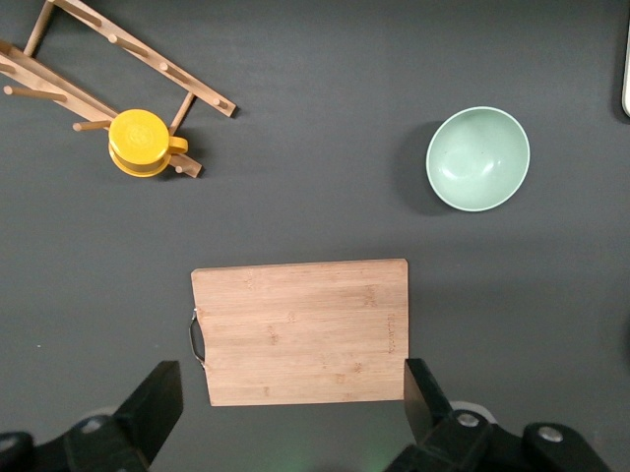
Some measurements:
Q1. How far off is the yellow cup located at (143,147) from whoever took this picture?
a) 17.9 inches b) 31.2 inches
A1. a

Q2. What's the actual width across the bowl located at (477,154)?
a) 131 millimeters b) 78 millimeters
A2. a

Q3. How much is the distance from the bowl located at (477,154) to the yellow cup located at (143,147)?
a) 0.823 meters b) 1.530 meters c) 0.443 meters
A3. c

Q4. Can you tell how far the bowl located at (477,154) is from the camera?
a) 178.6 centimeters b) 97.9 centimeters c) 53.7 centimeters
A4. c

